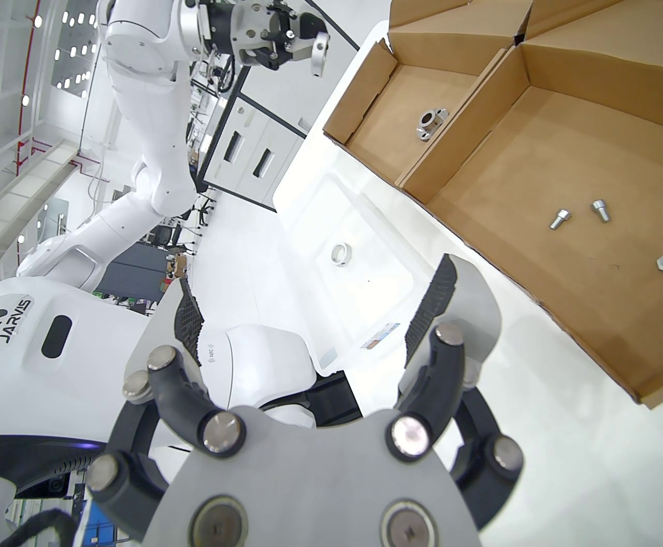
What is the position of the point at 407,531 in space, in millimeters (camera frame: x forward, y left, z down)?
(44, -18, 52)

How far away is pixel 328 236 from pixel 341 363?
1.013ft

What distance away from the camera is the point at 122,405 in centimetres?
34.4

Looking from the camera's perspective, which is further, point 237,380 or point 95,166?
point 95,166

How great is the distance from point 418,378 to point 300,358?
511mm

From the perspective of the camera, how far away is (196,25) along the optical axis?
0.285m

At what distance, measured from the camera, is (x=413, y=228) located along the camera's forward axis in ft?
1.302

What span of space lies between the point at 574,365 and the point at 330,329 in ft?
1.206

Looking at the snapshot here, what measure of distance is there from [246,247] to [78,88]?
18.443ft

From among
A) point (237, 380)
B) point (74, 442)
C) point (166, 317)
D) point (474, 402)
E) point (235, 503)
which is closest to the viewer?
point (235, 503)

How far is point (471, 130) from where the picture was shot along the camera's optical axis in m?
0.319

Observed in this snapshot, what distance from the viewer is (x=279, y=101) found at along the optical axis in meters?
0.909

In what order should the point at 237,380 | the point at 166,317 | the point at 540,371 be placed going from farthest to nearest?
the point at 237,380 > the point at 540,371 > the point at 166,317

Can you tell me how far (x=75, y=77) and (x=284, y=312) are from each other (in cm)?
687.7

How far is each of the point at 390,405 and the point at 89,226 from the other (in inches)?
24.33

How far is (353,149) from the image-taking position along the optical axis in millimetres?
571

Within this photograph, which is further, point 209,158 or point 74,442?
point 209,158

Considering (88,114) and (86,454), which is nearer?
(86,454)

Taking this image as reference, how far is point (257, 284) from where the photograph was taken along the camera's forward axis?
8.904 feet

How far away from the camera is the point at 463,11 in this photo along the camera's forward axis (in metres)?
0.380

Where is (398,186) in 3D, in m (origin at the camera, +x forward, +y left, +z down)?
(0.352, -0.117, -0.111)

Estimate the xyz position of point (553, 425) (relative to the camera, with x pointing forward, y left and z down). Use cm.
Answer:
(21.0, -22.8, 15.3)

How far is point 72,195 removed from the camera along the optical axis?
534.3 cm
